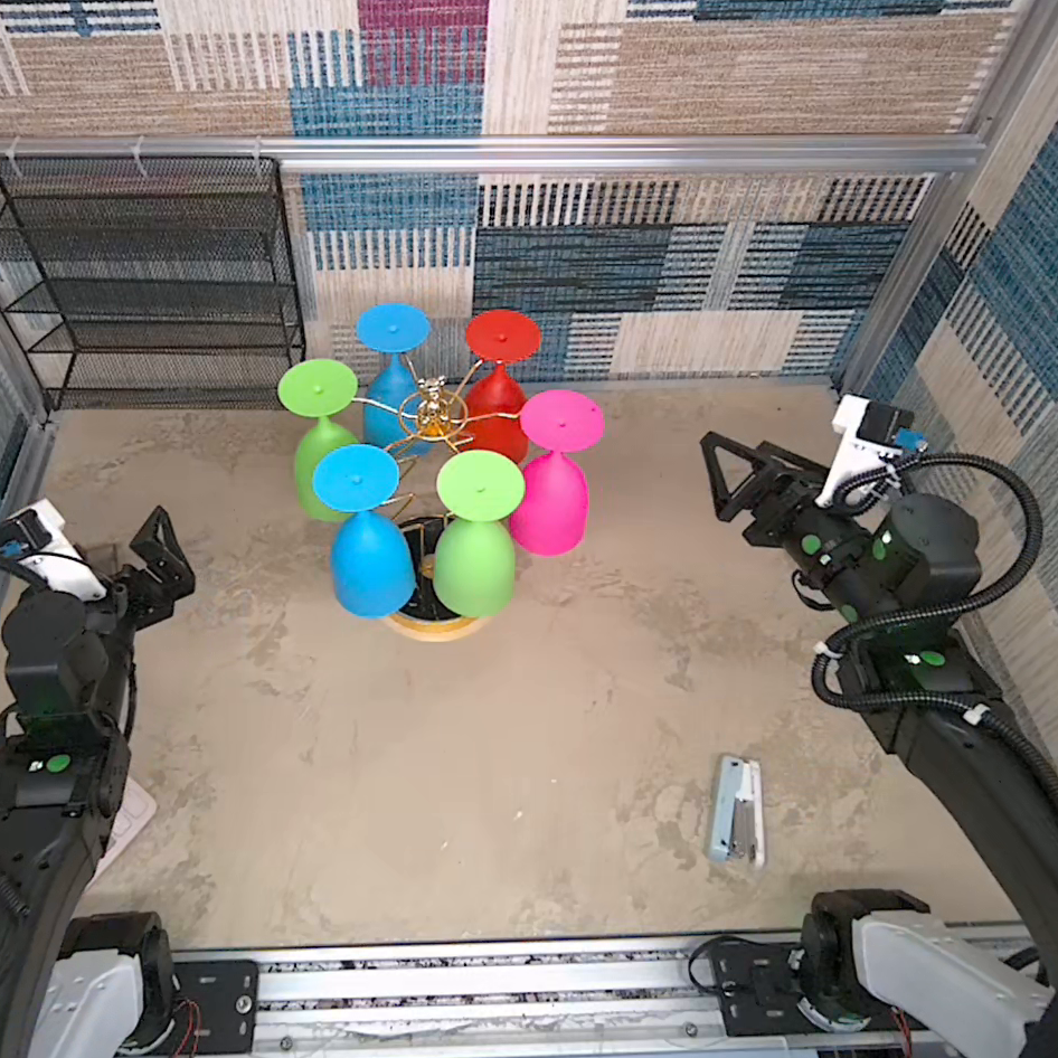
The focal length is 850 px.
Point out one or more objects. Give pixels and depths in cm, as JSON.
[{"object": "silver stapler", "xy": [738, 795], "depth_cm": 83.8}, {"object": "black wire shelf", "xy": [126, 283], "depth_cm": 111.3}]
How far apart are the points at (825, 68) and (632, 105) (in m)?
0.203
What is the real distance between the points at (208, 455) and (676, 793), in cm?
71.5
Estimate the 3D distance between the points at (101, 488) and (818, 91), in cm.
98.7
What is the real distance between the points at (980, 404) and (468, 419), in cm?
64.4
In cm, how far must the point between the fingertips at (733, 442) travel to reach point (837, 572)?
15.3
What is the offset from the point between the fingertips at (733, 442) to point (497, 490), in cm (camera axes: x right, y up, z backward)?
-21.7, -4.3, 3.7
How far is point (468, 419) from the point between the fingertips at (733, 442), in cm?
24.1
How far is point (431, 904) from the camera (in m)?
0.802
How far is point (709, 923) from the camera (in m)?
0.798
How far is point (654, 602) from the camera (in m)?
1.010
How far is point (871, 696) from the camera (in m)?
0.598
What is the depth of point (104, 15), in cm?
85.1
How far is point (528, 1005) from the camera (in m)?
0.755
